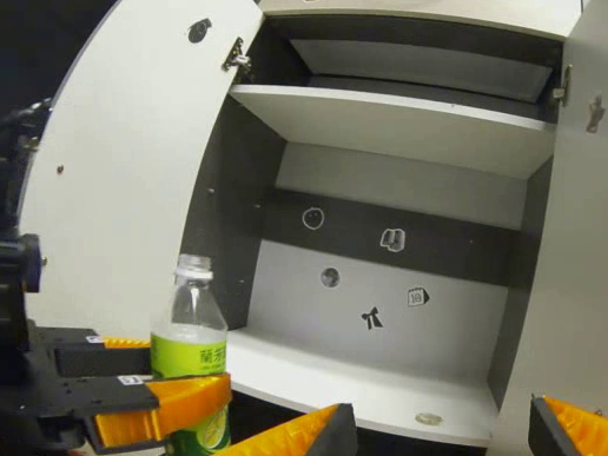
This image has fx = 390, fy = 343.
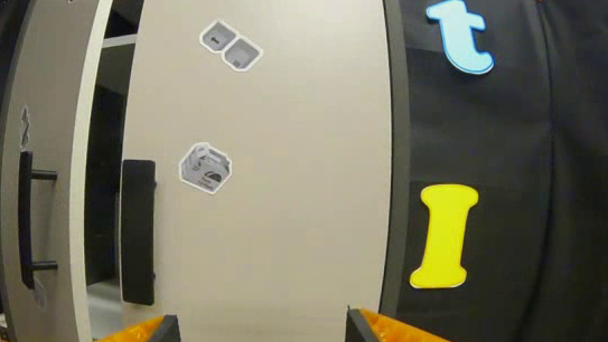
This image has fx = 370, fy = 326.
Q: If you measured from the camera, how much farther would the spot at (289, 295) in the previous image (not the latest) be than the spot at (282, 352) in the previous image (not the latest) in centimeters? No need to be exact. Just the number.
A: 10
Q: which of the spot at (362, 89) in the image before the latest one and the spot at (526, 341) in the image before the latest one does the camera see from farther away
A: spot at (362, 89) in the image before the latest one
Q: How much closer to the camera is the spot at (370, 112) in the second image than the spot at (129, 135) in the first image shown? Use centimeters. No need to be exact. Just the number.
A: 6
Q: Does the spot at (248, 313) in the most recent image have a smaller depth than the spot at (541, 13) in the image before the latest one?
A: Yes
